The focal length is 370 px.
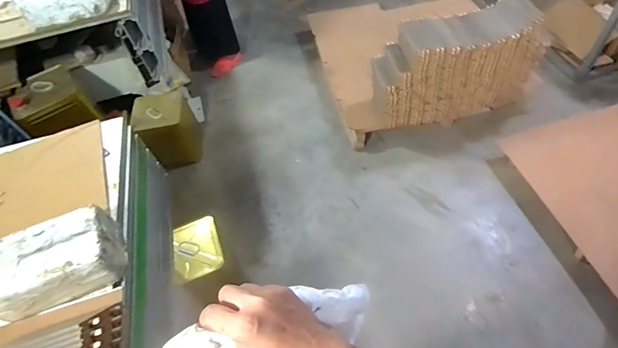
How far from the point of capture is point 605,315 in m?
1.34

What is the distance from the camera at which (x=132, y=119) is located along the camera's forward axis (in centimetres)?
193.8

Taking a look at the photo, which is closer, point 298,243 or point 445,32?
point 445,32

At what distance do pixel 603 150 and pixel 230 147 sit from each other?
6.574 ft

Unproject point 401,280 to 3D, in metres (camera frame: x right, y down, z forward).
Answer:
(0.402, 0.460, 1.578)

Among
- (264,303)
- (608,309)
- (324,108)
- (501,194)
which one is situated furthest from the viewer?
(324,108)

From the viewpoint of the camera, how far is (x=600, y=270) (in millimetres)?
1649

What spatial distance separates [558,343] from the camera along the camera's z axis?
1269 millimetres

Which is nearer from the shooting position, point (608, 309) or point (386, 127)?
point (608, 309)

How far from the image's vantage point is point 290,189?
71.67 inches

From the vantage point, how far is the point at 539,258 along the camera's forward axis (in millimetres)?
1380

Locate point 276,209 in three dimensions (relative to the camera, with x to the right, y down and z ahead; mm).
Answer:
(-144, 165, 1798)

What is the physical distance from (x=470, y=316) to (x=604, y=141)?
1.17 m

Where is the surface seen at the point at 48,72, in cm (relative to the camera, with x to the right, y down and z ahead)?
(-111.2, -44.2, 175.1)

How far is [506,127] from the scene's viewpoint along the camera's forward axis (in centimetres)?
202.8

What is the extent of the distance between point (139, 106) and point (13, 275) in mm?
1433

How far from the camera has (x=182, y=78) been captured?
6.546ft

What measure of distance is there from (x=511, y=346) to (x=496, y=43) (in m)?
1.26

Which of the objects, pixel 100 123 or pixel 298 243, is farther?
pixel 298 243

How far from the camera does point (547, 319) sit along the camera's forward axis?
4.301 feet

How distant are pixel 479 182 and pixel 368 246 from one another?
65.3 cm

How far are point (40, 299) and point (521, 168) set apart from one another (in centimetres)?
201.3

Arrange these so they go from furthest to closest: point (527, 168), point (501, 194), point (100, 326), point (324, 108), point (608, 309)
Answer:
point (324, 108), point (527, 168), point (501, 194), point (608, 309), point (100, 326)
